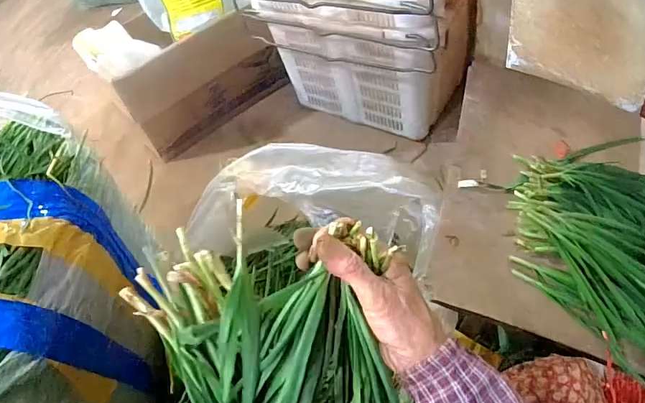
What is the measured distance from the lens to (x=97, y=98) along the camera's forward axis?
1543mm

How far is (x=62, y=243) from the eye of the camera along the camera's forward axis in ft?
1.56

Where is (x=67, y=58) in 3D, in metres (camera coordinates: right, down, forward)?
(-1.184, -0.773, 1.847)

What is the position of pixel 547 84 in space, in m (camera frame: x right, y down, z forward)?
(0.379, -0.206, 0.650)

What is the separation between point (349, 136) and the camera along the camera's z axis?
112.6 centimetres

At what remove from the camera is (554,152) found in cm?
56.7

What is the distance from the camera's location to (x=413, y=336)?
0.29 m

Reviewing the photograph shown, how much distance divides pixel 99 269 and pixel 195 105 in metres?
0.76

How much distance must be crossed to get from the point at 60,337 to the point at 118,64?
0.75 metres

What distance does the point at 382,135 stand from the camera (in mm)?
1148

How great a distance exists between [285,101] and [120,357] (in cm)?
94.8

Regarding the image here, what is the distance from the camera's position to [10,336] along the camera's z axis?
393 mm

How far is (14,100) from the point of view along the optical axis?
524 mm

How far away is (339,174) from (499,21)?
746mm

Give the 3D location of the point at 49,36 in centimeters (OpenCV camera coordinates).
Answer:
(-149.6, -106.3, 211.9)

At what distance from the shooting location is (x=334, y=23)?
90.5cm
